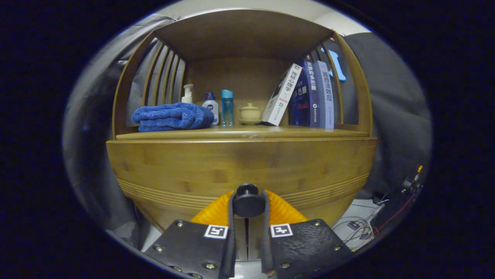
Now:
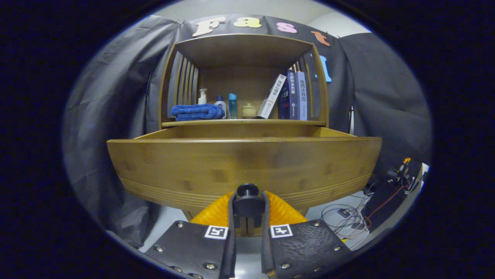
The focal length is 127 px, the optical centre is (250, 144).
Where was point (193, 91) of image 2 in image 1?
[177, 88]
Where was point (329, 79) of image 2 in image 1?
[343, 77]
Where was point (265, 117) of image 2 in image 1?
[274, 122]
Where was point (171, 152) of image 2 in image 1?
moved
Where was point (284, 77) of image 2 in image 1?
[300, 68]
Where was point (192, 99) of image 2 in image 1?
[173, 98]
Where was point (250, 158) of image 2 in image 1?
moved
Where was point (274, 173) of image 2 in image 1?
moved
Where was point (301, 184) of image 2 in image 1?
moved
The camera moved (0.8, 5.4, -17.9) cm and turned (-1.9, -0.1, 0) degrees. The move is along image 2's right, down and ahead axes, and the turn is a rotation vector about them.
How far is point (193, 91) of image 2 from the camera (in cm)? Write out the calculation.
Match in image 1: (177, 88)
Lens distortion: too large to triangulate
Estimated depth ~ 58.2 cm
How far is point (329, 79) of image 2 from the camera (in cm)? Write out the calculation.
Match in image 1: (343, 77)
Lens distortion: too large to triangulate
Estimated depth ~ 71.3 cm
